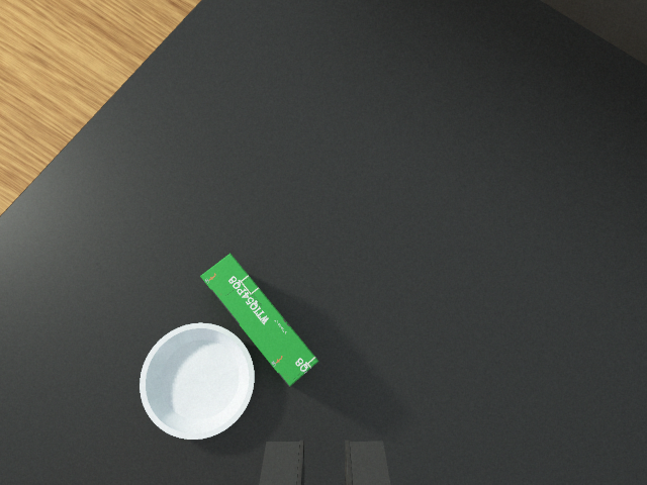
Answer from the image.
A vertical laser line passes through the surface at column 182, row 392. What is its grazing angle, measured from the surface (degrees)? about 90°
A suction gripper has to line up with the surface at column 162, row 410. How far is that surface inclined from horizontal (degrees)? about 57°
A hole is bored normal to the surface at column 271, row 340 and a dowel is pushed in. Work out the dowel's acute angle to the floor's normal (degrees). about 0°
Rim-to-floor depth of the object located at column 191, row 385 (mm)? about 13 millimetres
